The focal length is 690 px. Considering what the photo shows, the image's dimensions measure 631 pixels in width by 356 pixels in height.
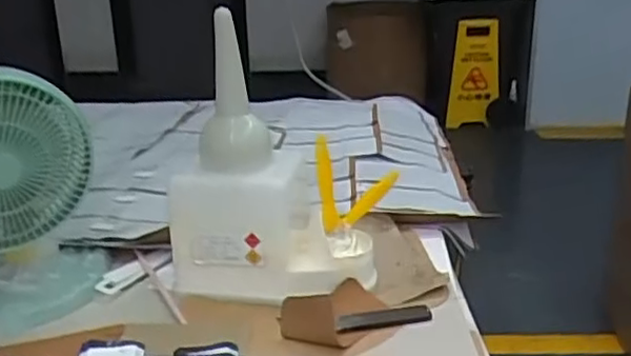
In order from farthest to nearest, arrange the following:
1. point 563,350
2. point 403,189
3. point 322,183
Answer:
1. point 563,350
2. point 403,189
3. point 322,183

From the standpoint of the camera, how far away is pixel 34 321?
80.2cm

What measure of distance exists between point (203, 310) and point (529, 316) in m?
1.41

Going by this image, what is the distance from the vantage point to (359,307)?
82.4cm

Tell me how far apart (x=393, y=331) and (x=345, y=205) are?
1.026 feet

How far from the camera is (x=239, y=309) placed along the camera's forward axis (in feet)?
2.75

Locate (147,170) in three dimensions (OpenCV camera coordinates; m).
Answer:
(-0.277, -0.013, 1.149)

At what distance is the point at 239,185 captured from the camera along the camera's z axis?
810 mm

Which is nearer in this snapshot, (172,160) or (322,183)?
(322,183)

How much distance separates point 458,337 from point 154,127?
0.85 metres

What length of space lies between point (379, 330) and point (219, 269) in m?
0.20

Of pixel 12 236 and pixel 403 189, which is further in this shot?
pixel 403 189

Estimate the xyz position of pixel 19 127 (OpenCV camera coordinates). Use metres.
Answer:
(-0.319, -0.054, 0.752)

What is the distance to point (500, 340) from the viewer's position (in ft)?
6.47

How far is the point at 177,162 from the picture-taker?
1.20 metres

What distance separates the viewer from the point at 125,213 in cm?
103.5

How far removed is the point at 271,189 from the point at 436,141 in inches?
27.44

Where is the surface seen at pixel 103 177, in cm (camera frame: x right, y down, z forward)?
(-35.6, -0.1, 117.2)

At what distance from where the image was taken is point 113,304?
2.740 ft

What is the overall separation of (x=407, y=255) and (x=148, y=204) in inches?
15.56

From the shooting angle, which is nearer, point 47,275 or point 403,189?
point 47,275

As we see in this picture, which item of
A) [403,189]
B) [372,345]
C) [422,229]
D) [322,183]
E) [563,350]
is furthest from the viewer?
[563,350]

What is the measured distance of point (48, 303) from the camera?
2.722ft
